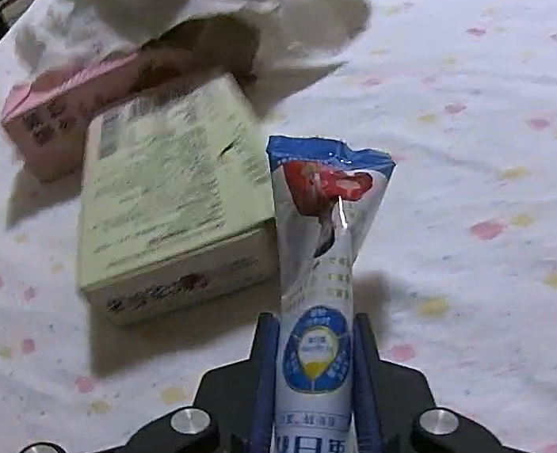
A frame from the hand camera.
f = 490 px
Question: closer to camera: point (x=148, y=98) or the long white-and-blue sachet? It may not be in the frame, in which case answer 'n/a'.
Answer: The long white-and-blue sachet sits closer.

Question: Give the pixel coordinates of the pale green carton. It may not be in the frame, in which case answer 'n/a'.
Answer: (x=169, y=197)

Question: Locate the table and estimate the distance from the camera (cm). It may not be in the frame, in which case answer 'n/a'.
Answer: (x=513, y=183), 18.0 cm

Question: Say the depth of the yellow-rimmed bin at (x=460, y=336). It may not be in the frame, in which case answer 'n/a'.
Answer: n/a

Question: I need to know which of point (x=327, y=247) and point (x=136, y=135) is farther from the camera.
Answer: point (x=136, y=135)

